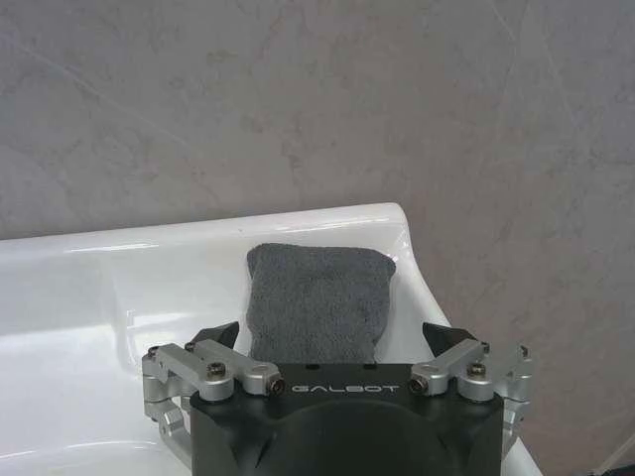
What's the distance from my viewpoint to the spot at <526, 247>?
14.7 inches
Depth estimate for the spot at <557, 315>, please.
17.9 inches
From the camera, how far is the spot at <483, 101>?
10.8 inches
